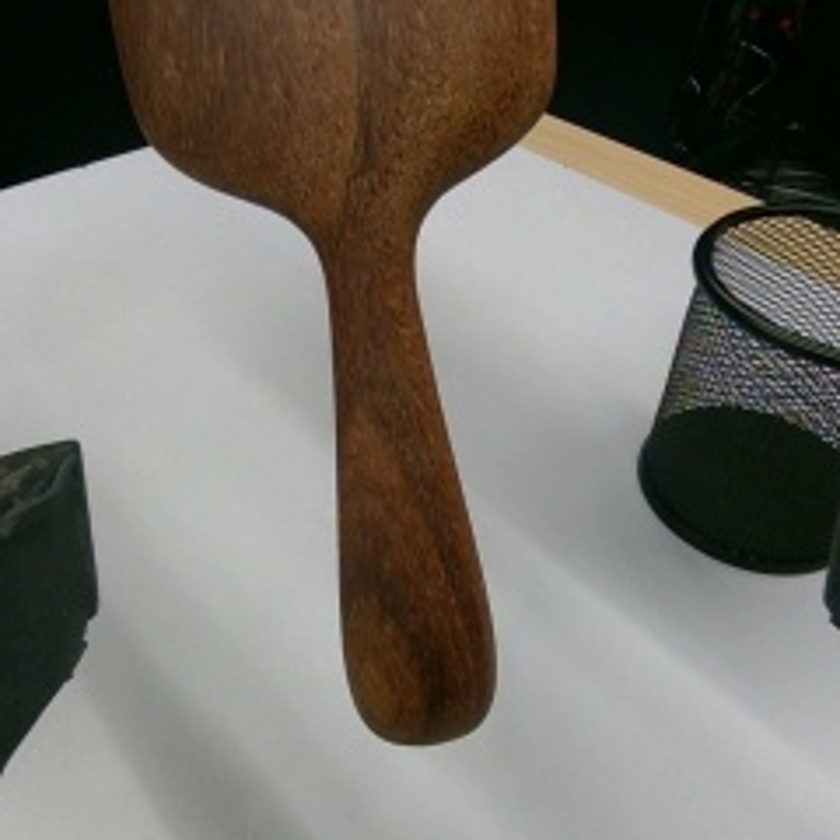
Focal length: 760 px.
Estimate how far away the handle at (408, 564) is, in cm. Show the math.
Actual size ≈ 9.7 cm
Opposite edges: (368, 243), (430, 740)
Size in the image = sqrt((430 - 368)^2 + (740 - 243)^2) = 501 px
Depth = focal length * actual size / size in the image = 760 * 9.7 / 501 = 14.7 cm
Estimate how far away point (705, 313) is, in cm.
23.7
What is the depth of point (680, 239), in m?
0.43
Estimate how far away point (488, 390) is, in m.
0.34
